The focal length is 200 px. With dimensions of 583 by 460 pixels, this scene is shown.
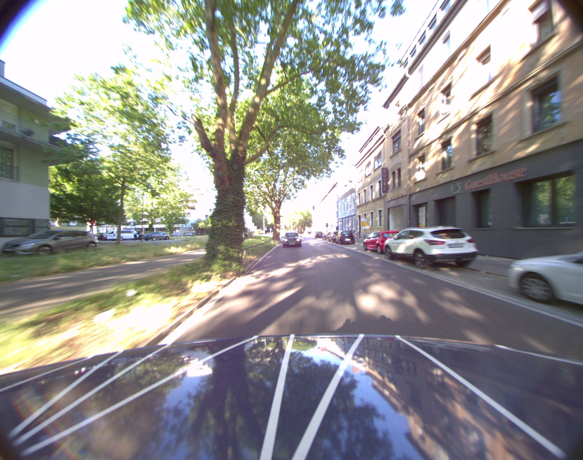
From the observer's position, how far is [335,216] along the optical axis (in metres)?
49.3

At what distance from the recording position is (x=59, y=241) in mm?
12661

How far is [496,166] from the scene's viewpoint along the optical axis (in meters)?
9.63

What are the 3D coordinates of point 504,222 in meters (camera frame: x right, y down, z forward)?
(9.50, -0.45, 9.18)

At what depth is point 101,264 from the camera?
784 cm

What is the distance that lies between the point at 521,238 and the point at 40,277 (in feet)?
55.7

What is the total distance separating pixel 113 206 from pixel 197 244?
12010 mm

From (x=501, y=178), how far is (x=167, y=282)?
14089 mm

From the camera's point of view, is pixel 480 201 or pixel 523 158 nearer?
pixel 523 158

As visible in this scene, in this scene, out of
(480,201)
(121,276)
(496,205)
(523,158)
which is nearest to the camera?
(121,276)

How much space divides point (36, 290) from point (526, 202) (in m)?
16.9

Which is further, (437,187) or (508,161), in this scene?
(437,187)

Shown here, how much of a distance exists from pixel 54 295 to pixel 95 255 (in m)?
6.91

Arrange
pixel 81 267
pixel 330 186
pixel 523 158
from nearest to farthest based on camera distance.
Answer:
pixel 81 267, pixel 523 158, pixel 330 186

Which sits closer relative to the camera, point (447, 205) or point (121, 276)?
point (121, 276)

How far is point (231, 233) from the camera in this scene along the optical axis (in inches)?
291

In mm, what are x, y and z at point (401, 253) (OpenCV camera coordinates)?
(4879, 934, 9207)

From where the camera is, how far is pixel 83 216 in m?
21.8

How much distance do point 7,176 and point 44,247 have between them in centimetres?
854

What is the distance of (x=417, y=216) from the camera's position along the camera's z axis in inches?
642

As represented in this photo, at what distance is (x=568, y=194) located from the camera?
24.9ft

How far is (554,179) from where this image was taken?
25.2 feet

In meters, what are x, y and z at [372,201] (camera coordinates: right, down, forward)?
(9.77, -3.80, 25.21)
